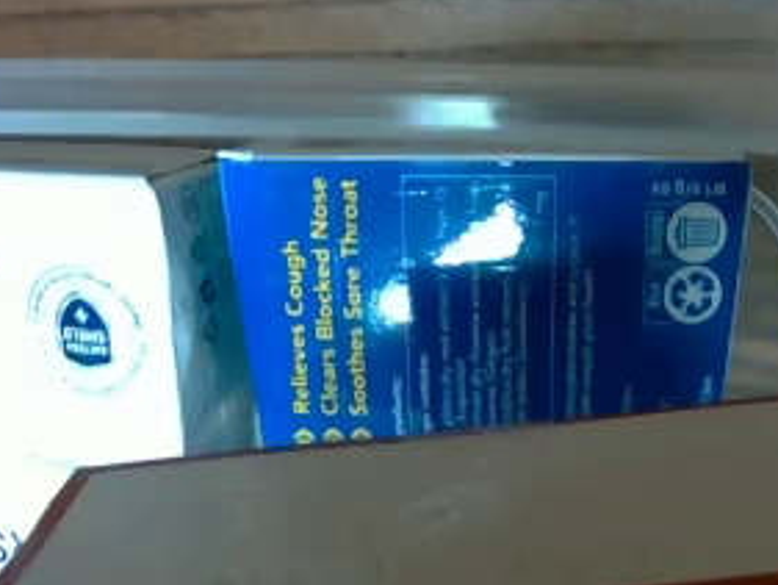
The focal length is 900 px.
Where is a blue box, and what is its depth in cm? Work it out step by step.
Location: (483, 295)
Opposite edges: (243, 299), (736, 304)
Apparent span = sqrt((736 - 243)^2 + (304 - 299)^2) = 493 px
Physical span ≈ 7.7 cm
Distance from the camera = focal length * physical span / apparent span = 900 * 7.7 / 493 = 14.1 cm
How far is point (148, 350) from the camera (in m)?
0.144
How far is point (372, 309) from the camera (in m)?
0.141
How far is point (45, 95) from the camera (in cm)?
17.7
